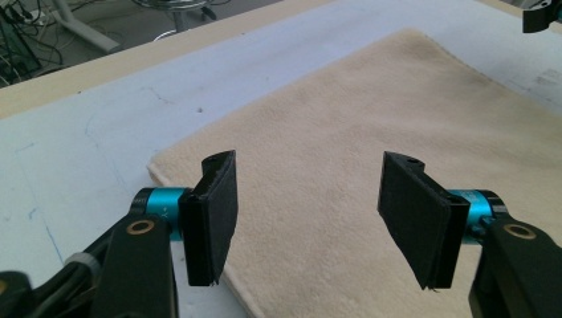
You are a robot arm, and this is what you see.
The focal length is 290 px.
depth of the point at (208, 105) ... 0.281 m
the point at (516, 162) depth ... 0.264 m
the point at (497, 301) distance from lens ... 0.065 m
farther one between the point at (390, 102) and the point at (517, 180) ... the point at (390, 102)
